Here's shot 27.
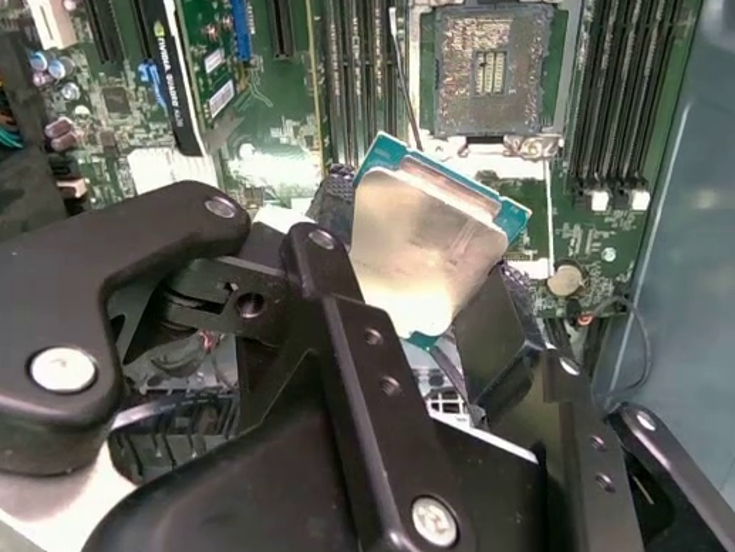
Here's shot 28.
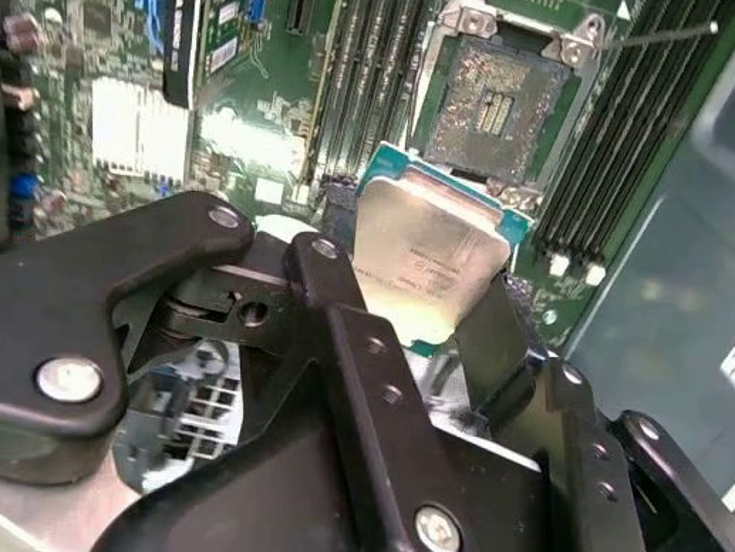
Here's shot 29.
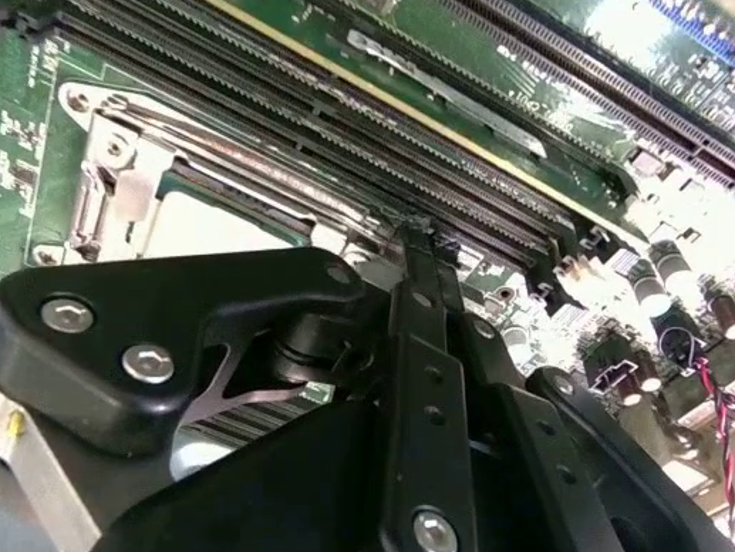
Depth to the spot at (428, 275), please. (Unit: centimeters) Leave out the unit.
13.5
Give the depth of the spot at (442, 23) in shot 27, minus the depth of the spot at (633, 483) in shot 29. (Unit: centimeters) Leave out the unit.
16.0
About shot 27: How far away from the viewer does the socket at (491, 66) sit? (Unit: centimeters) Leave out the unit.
26.5
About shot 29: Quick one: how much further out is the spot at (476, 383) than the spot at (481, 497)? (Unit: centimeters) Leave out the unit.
2.4
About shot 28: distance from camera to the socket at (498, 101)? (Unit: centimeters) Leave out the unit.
26.3
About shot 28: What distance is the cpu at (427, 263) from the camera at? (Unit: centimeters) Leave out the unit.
14.7
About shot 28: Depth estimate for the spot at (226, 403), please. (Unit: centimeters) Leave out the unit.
34.7
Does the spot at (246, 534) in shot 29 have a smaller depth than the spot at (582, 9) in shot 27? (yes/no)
Yes.
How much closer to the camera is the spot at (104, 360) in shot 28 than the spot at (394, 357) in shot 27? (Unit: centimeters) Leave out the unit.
2.0
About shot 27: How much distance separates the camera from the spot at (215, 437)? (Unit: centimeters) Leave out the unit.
29.7
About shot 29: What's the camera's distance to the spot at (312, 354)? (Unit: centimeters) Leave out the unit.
11.1
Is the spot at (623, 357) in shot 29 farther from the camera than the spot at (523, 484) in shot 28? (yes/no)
Yes.
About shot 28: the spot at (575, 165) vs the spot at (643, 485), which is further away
spot at (575, 165)
